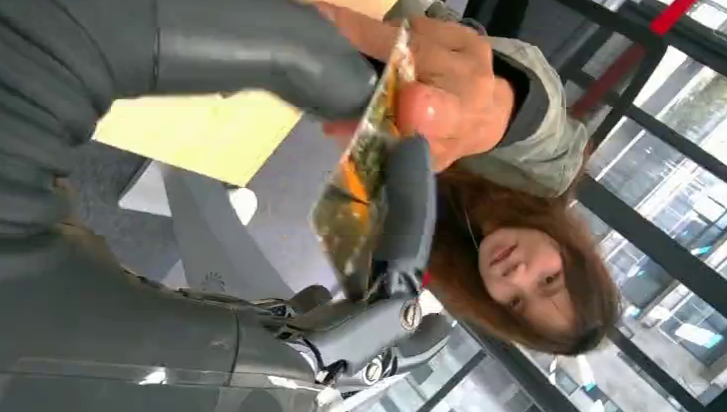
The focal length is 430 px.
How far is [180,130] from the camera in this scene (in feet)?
1.849

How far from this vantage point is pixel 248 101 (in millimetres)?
603

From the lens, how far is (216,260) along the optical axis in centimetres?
140.5

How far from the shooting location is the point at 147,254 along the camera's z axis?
1.936 m

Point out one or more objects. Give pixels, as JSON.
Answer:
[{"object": "card", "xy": [360, 188]}]

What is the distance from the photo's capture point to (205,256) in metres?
1.423

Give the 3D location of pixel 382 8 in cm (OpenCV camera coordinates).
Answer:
(3.0, -29.8, 64.9)

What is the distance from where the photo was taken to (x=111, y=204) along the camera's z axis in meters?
1.594

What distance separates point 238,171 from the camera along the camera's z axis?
68.7 centimetres

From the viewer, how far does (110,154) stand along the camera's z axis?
56.11 inches
